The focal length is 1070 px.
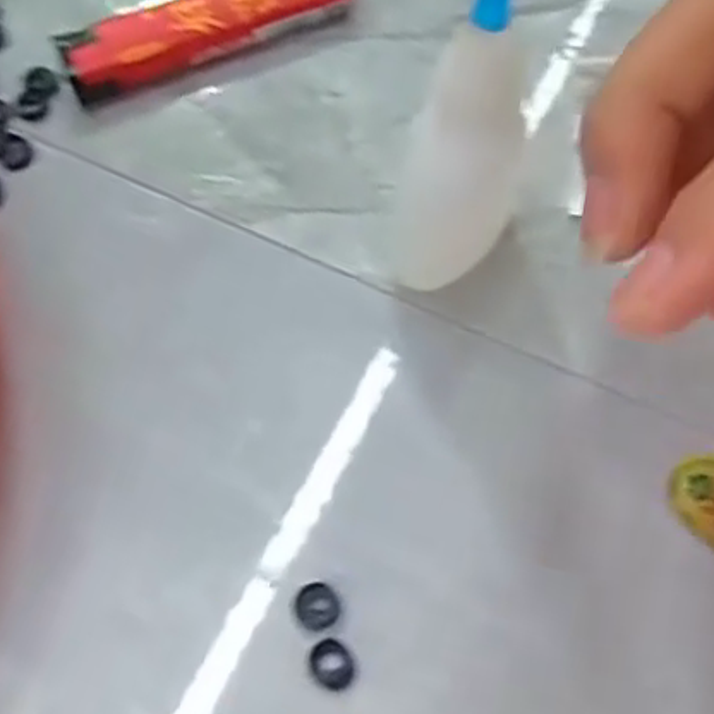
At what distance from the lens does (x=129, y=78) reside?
266 millimetres

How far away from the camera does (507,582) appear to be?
218mm

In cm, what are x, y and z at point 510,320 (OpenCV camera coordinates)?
(3.5, -0.8, 24.5)

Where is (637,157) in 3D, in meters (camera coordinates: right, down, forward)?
(0.042, -0.030, 0.163)

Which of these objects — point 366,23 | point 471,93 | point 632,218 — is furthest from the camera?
point 366,23

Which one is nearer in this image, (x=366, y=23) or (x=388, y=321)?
(x=388, y=321)

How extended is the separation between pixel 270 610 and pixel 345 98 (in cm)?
13.2

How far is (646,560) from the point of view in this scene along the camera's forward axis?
220 millimetres

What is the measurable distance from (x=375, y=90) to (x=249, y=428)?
0.325 feet

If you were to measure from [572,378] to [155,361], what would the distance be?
3.62 inches

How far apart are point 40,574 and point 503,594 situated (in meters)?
0.093

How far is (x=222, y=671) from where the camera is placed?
204 millimetres

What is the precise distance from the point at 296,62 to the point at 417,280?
7.2cm

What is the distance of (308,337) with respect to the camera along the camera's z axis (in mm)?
240

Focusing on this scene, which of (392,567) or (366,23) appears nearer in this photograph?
(392,567)

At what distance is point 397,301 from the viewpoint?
24.5 centimetres

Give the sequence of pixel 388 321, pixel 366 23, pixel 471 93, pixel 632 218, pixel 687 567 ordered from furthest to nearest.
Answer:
pixel 366 23 > pixel 388 321 > pixel 687 567 > pixel 471 93 > pixel 632 218

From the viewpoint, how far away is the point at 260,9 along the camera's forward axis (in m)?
0.272

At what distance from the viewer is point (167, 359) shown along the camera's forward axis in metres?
0.235

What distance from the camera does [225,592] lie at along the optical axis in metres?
0.211

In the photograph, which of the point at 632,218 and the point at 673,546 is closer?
the point at 632,218

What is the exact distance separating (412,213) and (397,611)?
96 millimetres

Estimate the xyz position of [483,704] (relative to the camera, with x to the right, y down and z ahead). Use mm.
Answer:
(24, 66, 205)
